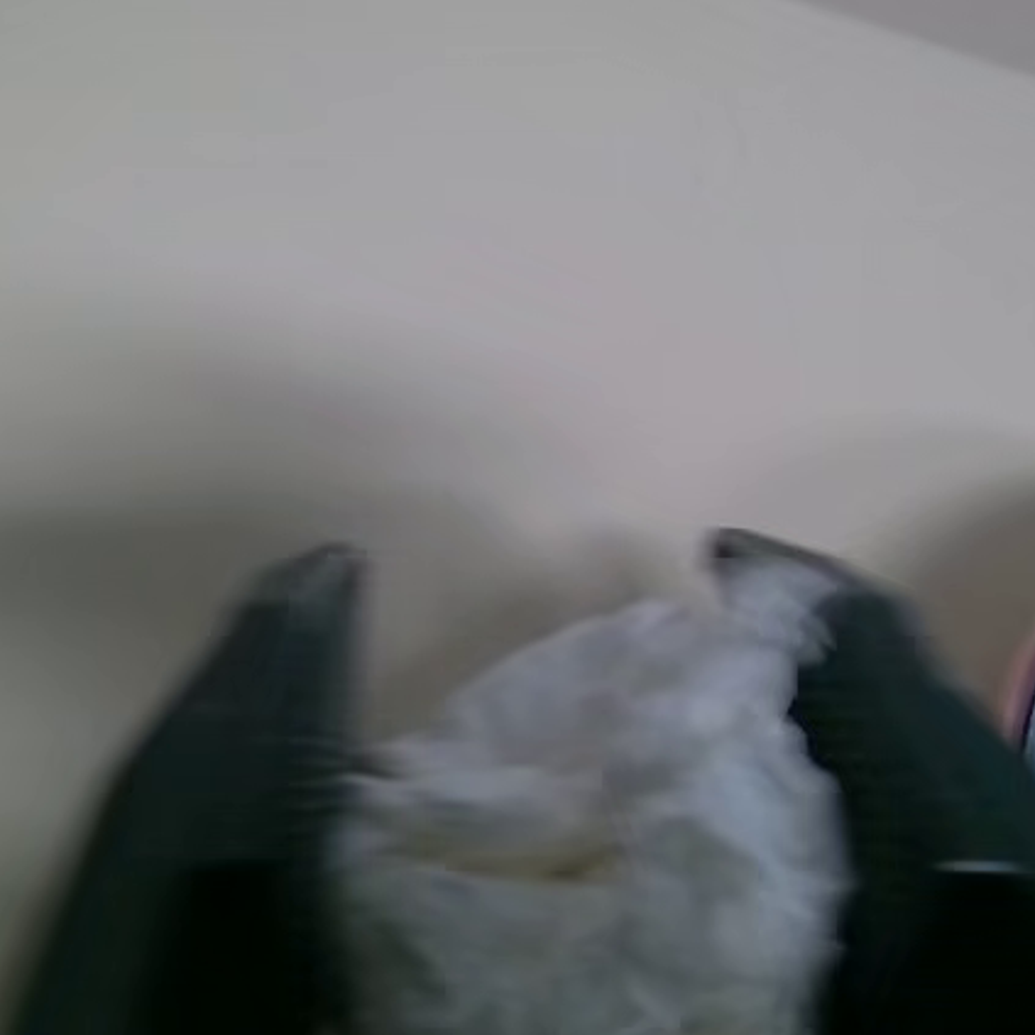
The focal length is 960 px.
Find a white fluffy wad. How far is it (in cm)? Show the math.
Pixel: (595, 872)
Edges: (346, 835), (840, 835)
Size in pixels = 840 - 346 = 494 px
Actual size: about 3.4 cm
Distance from the camera = focal length * actual size / size in pixels = 960 * 3.4 / 494 = 6.6 cm
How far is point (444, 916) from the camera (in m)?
0.06
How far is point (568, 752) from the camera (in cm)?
7.1
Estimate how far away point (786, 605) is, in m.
0.07
